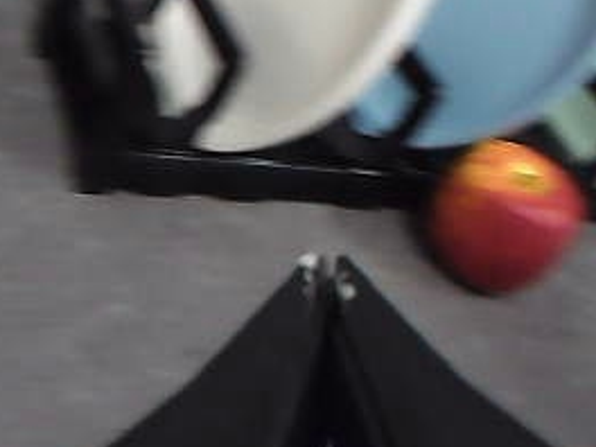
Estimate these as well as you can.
In which horizontal direction must the apple be translated to be centred in the frame? left
In the robot's view, is the apple narrower than 130 millimetres? Reply YES or NO. YES
